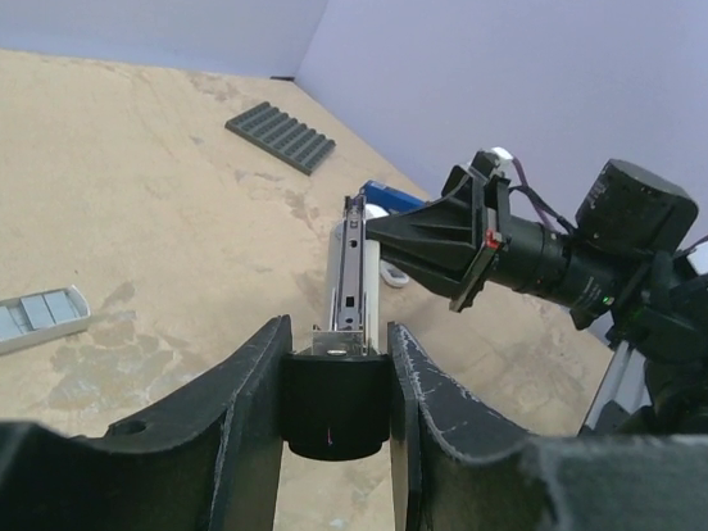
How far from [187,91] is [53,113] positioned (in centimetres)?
21.2

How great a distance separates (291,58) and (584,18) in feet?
1.63

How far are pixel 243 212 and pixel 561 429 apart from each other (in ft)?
1.29

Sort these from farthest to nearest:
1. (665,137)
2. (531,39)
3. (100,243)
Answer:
(531,39) > (665,137) > (100,243)

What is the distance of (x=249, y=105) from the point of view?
2.424 feet

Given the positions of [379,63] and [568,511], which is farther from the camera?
[379,63]

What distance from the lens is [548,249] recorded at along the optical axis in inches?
14.74

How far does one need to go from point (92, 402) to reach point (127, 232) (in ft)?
0.54

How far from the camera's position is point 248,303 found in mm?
426

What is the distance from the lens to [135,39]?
671mm

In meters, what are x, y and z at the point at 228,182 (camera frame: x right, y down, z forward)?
(-0.137, -0.091, 0.552)

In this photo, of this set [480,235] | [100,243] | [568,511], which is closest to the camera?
[568,511]

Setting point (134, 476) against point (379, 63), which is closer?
point (134, 476)

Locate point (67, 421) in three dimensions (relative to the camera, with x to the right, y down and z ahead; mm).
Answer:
(-162, 88, 285)

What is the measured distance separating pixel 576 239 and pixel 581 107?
378 mm

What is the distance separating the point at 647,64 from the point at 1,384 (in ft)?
2.42

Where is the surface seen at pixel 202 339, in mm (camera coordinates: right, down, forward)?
(-112, 54, 374)

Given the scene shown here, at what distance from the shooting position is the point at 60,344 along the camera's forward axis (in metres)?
0.32

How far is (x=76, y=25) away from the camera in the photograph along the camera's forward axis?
60.8 cm

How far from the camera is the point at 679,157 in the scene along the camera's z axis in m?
0.62

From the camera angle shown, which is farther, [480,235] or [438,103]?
[438,103]

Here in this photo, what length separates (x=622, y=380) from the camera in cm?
61.9

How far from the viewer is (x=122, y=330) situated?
0.35m
